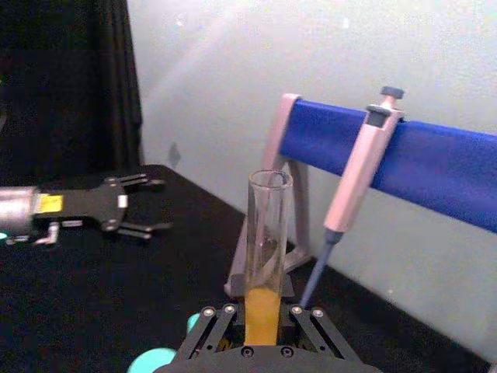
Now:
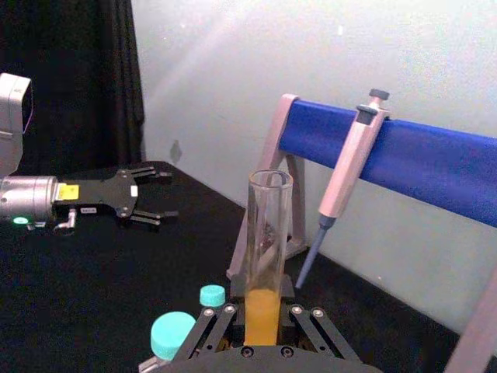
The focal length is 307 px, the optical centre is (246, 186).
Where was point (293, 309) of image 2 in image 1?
on the gripper
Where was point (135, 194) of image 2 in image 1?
[124, 205]
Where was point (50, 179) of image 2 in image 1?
[30, 189]
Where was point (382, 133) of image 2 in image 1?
[396, 136]
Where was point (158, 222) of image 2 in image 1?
[147, 236]
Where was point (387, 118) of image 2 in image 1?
[401, 119]
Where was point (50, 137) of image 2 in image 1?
[43, 140]
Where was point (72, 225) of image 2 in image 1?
[53, 241]
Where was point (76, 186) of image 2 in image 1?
[59, 197]
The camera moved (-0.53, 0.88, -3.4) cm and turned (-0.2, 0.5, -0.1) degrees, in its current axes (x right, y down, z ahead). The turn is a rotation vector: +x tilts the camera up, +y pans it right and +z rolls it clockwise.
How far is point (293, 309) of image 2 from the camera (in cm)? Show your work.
Match in image 1: it moves with the camera, so can't triangulate
Depth by eye ≈ 13.5 cm
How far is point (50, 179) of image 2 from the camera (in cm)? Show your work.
Match in image 1: (30, 189)
Lens distortion: small
Without the rotation = (30, 189) rotated by (0.2, -0.5, 0.1) degrees = (26, 188)
Shift in x = 26 - 50 = -24 px
Pixels from centre = 26 - 246 = -220 px
Depth = (focal length · move right - pixels from centre · move ahead) / shift = (307 · (-0.53) - (-220) · (-3.4)) / (-24) = (-162.71 - 748) / (-24) = -910.71 / (-24) = 37.9 cm
